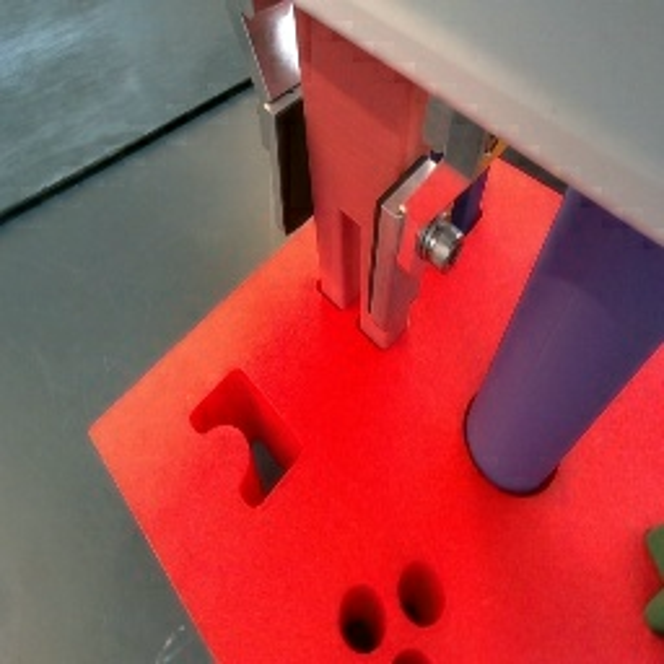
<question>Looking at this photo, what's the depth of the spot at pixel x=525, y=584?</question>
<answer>0.134 m</answer>
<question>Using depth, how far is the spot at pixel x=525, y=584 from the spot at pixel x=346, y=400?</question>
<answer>0.079 m</answer>
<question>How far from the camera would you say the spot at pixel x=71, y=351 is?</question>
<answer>0.244 m</answer>
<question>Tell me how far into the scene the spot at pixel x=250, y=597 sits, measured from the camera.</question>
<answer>0.136 m</answer>
